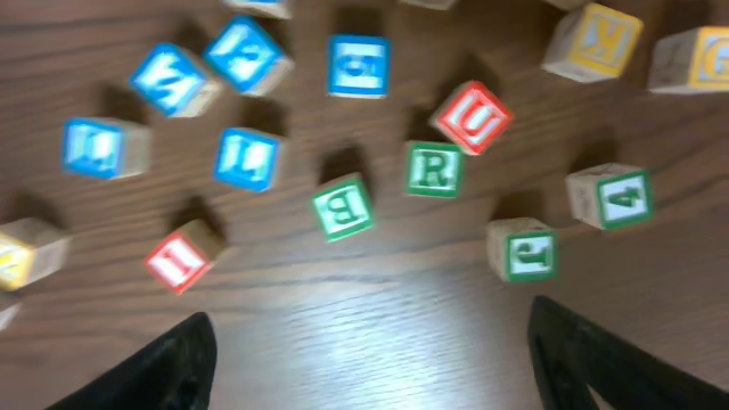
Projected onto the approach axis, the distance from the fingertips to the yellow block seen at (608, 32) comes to 14 cm.
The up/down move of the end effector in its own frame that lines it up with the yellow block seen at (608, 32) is 7 cm up.
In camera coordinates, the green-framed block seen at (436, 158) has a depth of 21 cm.
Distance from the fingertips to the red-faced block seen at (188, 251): 16 cm.
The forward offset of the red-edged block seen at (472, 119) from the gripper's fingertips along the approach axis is 13 cm.
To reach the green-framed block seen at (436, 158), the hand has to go right.
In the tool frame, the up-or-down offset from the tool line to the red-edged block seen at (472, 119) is 3 cm up.
